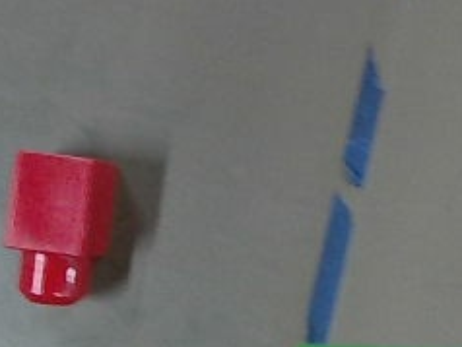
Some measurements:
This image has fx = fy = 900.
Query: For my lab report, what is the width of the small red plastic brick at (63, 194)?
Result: 1.5 inches
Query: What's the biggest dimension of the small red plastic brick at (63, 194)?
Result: 2.2 inches
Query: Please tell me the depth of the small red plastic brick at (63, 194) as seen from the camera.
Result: 13.2 inches
